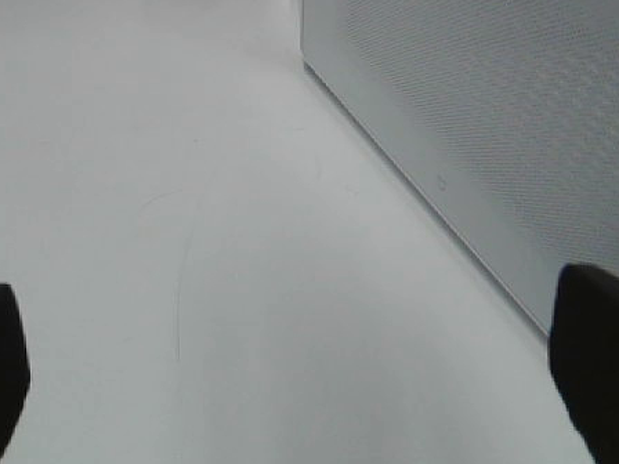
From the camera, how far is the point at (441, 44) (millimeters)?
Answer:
I'd say 382 millimeters.
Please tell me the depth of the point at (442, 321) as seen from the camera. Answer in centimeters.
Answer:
Approximately 42.4 centimeters.
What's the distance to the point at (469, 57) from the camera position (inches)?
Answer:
Maybe 14.4 inches.
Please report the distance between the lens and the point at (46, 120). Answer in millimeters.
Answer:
The depth is 514 millimeters.
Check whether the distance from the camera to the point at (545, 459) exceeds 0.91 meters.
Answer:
nope
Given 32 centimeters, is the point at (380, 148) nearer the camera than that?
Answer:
nope
